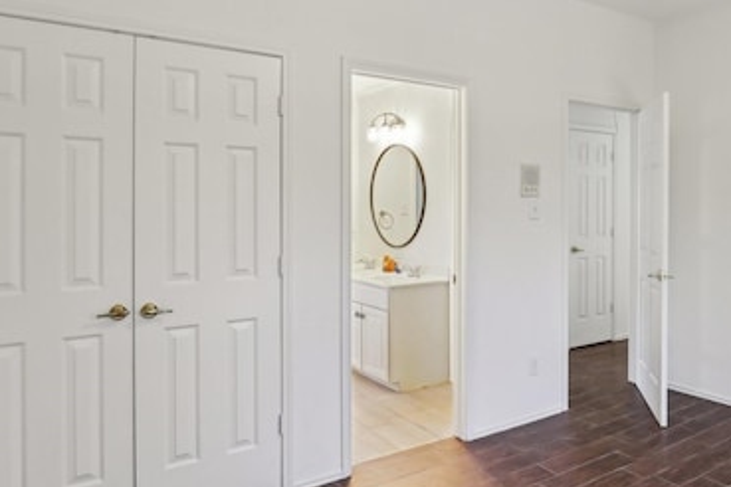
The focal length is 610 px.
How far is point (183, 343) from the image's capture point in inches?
110

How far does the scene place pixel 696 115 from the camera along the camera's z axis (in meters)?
3.99

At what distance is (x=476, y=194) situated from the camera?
3.49 meters

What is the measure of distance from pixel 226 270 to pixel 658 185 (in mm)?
2661

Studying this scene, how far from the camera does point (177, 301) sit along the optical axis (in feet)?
9.07

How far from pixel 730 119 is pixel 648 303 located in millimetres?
1373

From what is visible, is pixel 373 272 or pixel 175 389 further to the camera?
pixel 373 272

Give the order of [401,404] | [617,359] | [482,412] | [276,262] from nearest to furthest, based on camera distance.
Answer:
1. [276,262]
2. [482,412]
3. [401,404]
4. [617,359]

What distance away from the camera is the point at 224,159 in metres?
2.80

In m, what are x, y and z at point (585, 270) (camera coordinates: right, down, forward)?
(2.12, 0.26, 5.63)

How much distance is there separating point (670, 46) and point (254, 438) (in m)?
3.79

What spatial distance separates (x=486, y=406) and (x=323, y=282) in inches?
52.3

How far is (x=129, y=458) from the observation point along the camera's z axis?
272cm

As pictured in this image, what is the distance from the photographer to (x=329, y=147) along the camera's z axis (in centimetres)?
303

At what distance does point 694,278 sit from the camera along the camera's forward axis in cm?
407

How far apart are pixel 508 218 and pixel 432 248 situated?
139 cm

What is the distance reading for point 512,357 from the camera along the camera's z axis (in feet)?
12.1

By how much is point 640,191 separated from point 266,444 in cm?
293

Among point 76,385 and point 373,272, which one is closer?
point 76,385

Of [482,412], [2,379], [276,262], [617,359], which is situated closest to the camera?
[2,379]

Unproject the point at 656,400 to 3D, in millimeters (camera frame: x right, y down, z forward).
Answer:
(1834, 993, 3654)

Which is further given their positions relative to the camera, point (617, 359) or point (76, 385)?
point (617, 359)

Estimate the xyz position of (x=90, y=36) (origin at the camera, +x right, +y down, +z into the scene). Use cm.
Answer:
(-106, -82, 254)
